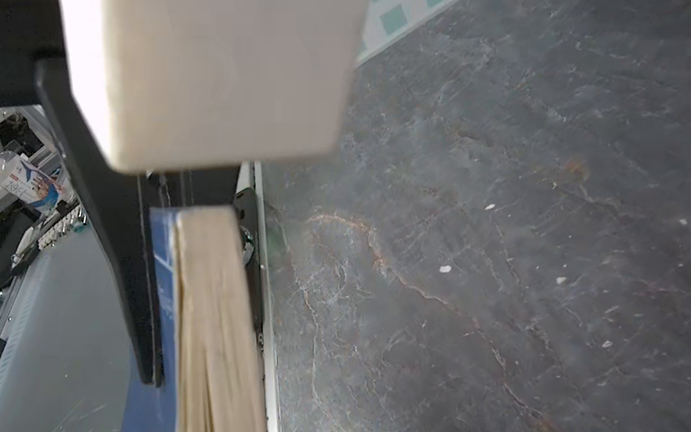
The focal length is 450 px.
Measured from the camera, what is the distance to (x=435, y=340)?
34.2 cm

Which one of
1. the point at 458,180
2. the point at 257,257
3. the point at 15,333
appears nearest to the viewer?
the point at 458,180

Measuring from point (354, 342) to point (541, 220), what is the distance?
0.154 m

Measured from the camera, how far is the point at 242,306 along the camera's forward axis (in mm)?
78

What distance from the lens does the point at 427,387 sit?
32.3cm

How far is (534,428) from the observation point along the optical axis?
0.285 metres

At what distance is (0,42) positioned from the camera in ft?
0.287

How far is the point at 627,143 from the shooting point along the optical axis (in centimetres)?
38.7

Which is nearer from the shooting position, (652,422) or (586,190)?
(652,422)

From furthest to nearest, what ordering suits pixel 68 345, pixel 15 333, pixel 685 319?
1. pixel 15 333
2. pixel 68 345
3. pixel 685 319

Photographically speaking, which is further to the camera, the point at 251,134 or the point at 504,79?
the point at 504,79

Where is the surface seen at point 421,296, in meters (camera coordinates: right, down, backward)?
(0.053, 0.058, -0.370)

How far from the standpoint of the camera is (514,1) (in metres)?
0.562

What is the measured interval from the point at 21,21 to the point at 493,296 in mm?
322

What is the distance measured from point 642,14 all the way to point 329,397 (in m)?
0.388

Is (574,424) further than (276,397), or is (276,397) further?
(276,397)

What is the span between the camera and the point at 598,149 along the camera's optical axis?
0.392m

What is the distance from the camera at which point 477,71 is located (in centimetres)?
51.4

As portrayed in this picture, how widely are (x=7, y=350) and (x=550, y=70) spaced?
0.775 m

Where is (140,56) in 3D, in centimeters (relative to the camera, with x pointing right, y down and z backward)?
(-2.2, -1.6, -4.5)

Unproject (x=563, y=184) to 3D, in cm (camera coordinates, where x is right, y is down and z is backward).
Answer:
(14.9, -1.9, -38.6)

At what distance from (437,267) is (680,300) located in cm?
13.4

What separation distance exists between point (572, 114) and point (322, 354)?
0.265 m
